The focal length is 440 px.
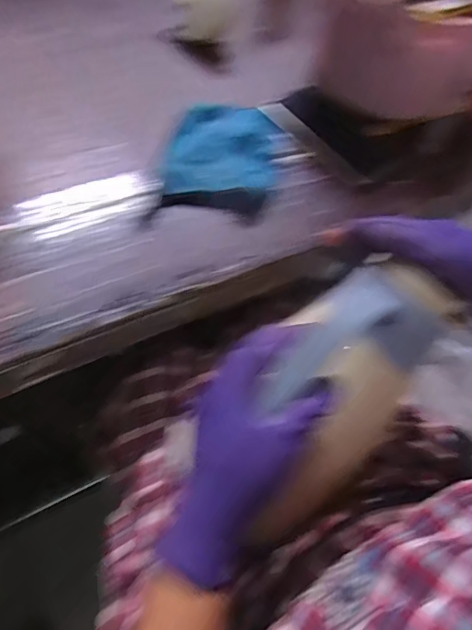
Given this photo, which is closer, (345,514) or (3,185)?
(345,514)

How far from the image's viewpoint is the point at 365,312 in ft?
1.050

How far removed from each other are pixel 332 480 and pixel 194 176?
1.114 ft

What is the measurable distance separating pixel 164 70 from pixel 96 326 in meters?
0.421

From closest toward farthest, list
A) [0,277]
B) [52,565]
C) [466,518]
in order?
[466,518] → [0,277] → [52,565]

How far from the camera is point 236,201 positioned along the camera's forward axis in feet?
1.550

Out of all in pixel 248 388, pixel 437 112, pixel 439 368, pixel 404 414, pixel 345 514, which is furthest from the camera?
pixel 437 112

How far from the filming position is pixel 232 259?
0.448 meters

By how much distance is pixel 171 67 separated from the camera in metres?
0.625

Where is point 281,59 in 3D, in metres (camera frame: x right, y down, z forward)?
(0.063, -0.351, 0.604)

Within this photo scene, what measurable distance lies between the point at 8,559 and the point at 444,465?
87.0 cm

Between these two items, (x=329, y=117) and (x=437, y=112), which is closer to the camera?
(x=329, y=117)

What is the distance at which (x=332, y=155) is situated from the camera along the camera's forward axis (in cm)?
51.7

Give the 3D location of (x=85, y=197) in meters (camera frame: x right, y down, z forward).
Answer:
(-0.158, -0.123, 0.460)

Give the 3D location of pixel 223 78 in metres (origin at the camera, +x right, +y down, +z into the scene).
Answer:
(-0.018, -0.335, 0.622)

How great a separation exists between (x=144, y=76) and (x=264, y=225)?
319 millimetres

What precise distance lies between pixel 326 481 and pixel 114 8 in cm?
71.0

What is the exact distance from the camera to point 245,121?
0.533 m

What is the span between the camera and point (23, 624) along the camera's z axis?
820 mm

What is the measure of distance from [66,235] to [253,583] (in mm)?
350

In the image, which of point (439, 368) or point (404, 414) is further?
point (439, 368)

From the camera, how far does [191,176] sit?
0.480 meters

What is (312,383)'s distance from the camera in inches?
11.51
